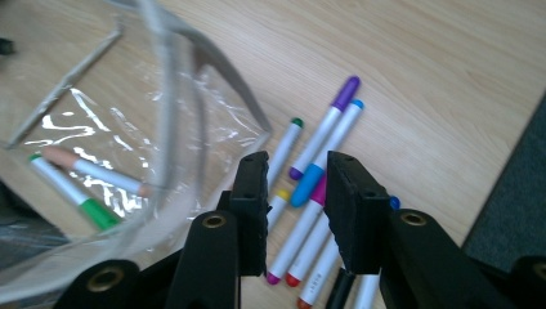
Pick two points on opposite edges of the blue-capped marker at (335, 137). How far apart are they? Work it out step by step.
True size ≈ 13.3 cm
Opposite edges: (293, 205), (359, 100)
Size in pixels = √((359 − 293)² + (205 − 100)²) = 124 px
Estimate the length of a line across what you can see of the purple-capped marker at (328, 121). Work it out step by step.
True size ≈ 13.3 cm
Opposite edges: (291, 178), (357, 78)
Size in pixels = √((357 − 291)² + (178 − 78)²) = 120 px
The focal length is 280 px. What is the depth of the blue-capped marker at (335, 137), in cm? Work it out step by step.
Distance from the camera = focal length × true size ÷ size in pixels = 280 × 13.3 ÷ 124 = 30.0 cm
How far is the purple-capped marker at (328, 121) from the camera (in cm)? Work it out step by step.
Distance from the camera = focal length × true size ÷ size in pixels = 280 × 13.3 ÷ 120 = 31.0 cm
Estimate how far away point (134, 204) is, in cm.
30.2
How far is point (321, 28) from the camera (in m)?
0.34
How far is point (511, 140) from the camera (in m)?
0.30
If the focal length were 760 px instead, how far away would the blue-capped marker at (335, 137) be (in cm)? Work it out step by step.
Distance from the camera = focal length × true size ÷ size in pixels = 760 × 13.3 ÷ 124 = 81.5 cm
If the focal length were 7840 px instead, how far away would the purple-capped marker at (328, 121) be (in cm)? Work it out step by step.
Distance from the camera = focal length × true size ÷ size in pixels = 7840 × 13.3 ÷ 120 = 868.9 cm
